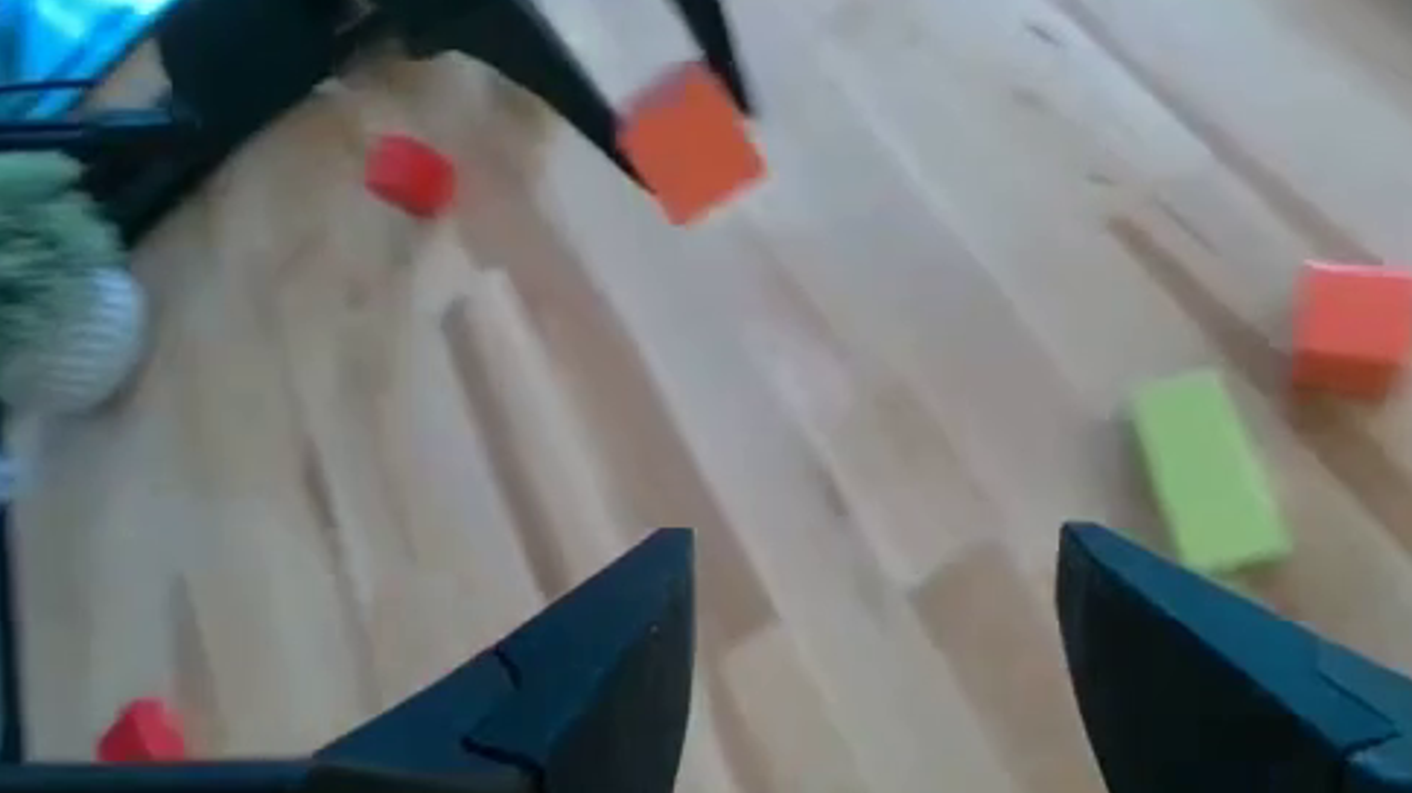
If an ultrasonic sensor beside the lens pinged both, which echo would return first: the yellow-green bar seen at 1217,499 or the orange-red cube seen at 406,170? The yellow-green bar.
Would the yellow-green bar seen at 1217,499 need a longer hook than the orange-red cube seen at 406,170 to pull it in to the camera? No.
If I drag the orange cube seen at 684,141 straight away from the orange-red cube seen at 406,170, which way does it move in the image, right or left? Right.
